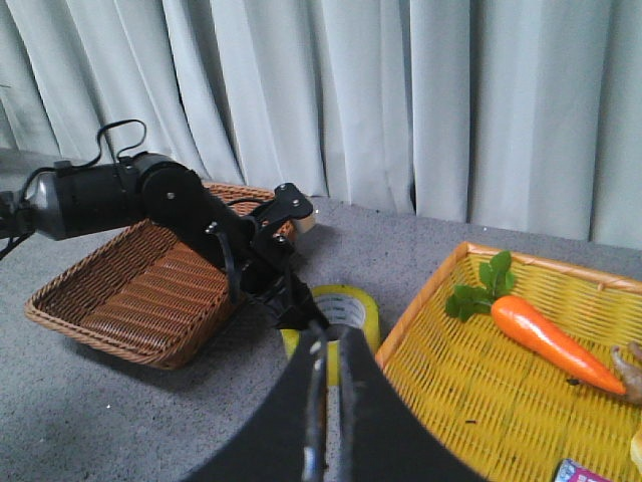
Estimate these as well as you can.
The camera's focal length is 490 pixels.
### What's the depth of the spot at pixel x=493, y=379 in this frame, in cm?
about 49.2cm

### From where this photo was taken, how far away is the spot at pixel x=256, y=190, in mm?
about 765mm

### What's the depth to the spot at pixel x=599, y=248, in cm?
about 65.1cm

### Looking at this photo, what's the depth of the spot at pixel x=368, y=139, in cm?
about 73.0cm

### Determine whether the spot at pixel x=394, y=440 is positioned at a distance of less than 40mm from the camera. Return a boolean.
false

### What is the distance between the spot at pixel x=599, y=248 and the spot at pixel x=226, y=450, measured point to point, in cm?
about 69.2cm

